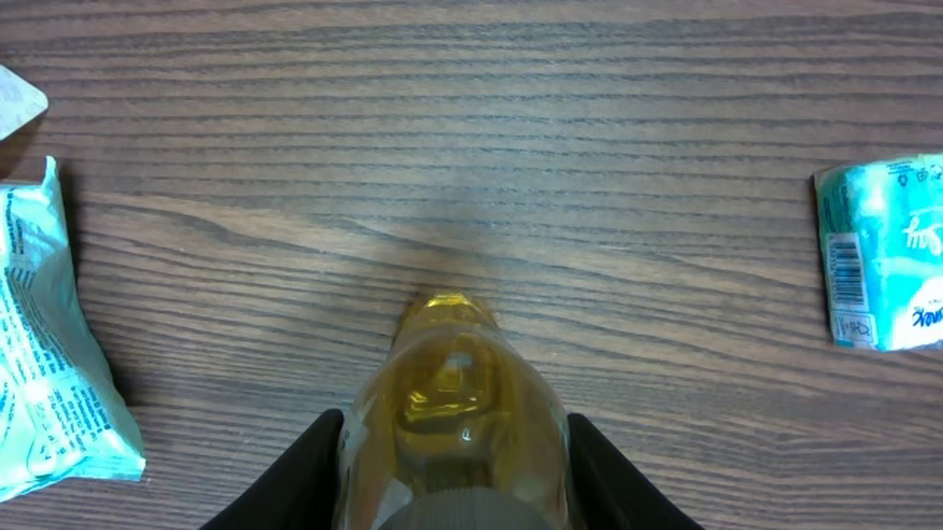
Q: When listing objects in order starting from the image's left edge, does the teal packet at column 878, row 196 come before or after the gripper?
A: after
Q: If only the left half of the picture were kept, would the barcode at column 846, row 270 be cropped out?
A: yes
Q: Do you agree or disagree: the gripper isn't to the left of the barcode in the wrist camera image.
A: disagree
